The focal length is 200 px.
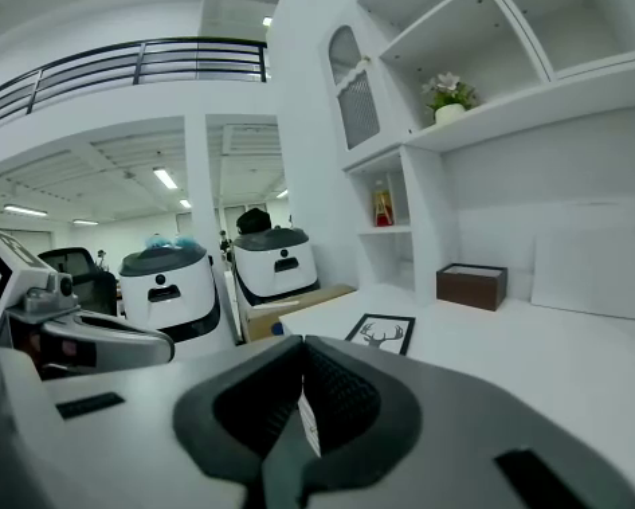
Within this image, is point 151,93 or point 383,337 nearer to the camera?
point 383,337

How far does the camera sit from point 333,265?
1.495 metres

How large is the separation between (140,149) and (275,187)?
2.684 m

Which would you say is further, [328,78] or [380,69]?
[328,78]

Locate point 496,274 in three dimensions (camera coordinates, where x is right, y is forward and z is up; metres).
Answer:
(0.570, 0.534, -0.073)

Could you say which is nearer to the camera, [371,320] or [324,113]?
[371,320]

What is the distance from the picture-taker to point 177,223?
4.027 metres

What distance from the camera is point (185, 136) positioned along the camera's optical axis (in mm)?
1540

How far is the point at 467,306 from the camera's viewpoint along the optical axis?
1.766ft

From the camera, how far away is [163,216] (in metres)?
3.842

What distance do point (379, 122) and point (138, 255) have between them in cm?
123.1

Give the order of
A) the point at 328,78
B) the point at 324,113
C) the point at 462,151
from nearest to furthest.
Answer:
1. the point at 462,151
2. the point at 328,78
3. the point at 324,113

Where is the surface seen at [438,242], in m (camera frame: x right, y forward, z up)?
(0.402, 0.621, 0.036)

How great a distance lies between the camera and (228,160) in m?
3.301

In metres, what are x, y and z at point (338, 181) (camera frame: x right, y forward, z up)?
(0.141, 1.246, 0.464)

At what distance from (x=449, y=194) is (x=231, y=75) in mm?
2754

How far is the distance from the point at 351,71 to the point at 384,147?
346mm

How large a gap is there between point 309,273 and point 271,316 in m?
0.504

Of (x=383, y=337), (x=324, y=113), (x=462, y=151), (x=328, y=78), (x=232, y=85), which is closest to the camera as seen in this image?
(x=383, y=337)

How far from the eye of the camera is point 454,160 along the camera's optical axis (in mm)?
605

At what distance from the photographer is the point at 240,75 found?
6.154ft

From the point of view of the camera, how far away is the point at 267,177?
411.0 cm

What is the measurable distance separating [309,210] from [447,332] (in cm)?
143.3
